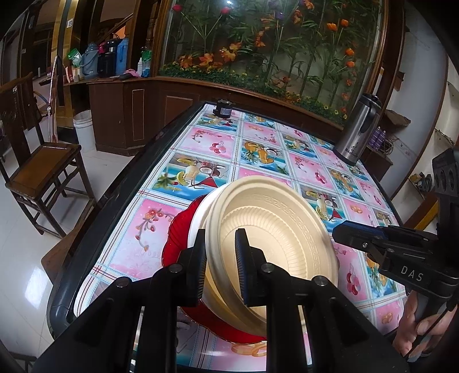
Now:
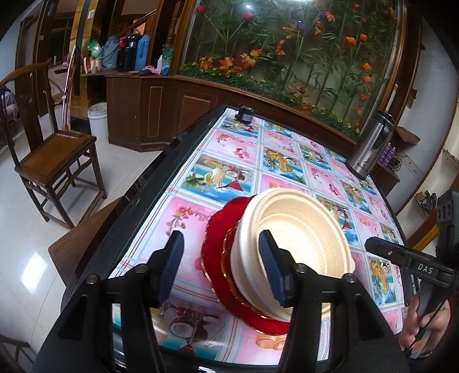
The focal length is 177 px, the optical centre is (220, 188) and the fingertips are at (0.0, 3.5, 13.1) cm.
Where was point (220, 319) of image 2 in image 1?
[191, 325]
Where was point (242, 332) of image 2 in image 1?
[215, 338]
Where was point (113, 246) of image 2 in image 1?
[86, 253]
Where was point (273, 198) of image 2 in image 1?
[239, 187]
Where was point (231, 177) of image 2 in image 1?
[205, 173]
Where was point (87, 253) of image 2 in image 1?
[65, 262]
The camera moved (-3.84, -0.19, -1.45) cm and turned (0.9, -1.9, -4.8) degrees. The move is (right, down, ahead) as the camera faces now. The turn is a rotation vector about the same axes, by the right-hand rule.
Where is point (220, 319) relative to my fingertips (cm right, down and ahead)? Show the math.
Same point in image 1: (191, 325)
Lens distortion: too large to triangulate
Estimated depth ~ 15.8 cm
Right of the camera ~ -0.1 cm
Down from the camera ~ 14.7 cm
From the fingertips = (right, down, depth) - fingertips = (-0.1, 14.7, 15.8) - (0.0, 3.5, 13.1) = (-0.1, 11.2, 2.7) cm
Would closing now pinch that exact spot? no
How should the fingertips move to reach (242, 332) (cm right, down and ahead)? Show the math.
Same point in image 1: (215, 338)
Lens distortion: too large to triangulate
Estimated depth ~ 15.0 cm
Right of the camera ~ 2.5 cm
Down from the camera ~ 16.4 cm
From the fingertips = (right, down, depth) - fingertips = (2.5, 16.4, 15.0) - (0.0, 3.5, 13.1) = (2.5, 12.9, 1.9) cm
Would closing now pinch that exact spot? no
